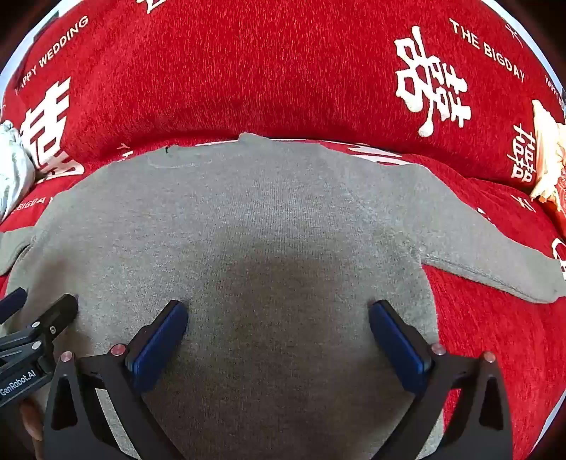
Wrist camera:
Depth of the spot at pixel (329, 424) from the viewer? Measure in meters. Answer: 0.067 meters
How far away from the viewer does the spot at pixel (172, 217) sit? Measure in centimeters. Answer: 16.3 centimeters
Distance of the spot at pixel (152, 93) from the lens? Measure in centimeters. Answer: 23.5 centimeters
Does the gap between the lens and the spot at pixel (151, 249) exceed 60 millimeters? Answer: Yes
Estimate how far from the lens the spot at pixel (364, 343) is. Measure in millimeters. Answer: 92 millimeters
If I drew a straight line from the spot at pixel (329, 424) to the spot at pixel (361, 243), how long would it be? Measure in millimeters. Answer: 112 millimeters
